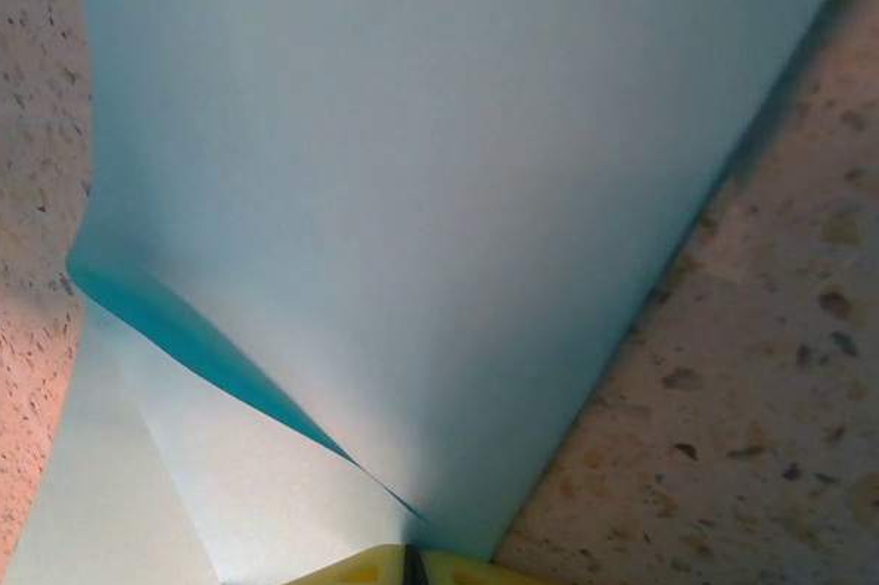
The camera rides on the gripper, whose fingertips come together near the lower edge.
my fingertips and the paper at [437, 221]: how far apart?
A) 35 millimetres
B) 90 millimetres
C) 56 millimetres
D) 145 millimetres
C
